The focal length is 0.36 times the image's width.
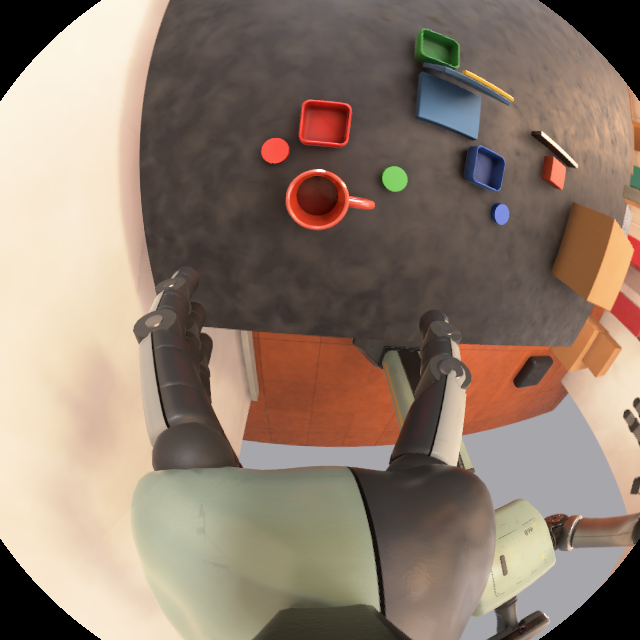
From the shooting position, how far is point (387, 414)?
1.926m

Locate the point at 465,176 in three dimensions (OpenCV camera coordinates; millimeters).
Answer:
(214, -211, 251)

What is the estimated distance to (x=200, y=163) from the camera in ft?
0.815

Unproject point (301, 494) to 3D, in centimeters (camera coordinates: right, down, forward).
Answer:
(-0.3, 2.6, 2.8)

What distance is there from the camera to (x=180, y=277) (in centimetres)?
10.1

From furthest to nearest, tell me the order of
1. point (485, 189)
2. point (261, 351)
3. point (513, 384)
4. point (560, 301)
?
point (513, 384), point (261, 351), point (560, 301), point (485, 189)

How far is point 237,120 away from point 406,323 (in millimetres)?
429

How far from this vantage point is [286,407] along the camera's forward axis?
5.995ft

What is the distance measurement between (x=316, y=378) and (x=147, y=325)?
1.609 meters

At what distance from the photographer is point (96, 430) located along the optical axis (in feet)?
0.827

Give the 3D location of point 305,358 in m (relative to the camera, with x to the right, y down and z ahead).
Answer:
(-0.094, 0.251, 1.506)

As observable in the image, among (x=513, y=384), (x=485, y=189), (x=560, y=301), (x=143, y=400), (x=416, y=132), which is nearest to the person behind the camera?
(x=143, y=400)

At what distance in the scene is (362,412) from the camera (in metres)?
1.887

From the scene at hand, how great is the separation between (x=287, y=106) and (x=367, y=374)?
1.590 metres

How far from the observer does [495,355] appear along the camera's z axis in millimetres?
1560

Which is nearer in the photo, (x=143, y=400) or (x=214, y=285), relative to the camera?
(x=143, y=400)

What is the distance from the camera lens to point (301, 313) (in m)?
0.394

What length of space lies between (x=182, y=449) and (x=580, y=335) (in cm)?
270.2

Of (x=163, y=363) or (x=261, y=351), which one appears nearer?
(x=163, y=363)

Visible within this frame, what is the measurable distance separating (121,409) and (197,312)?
450 mm

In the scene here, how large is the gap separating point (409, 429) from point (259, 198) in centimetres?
32.0

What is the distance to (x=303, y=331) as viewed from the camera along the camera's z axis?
41.6 centimetres
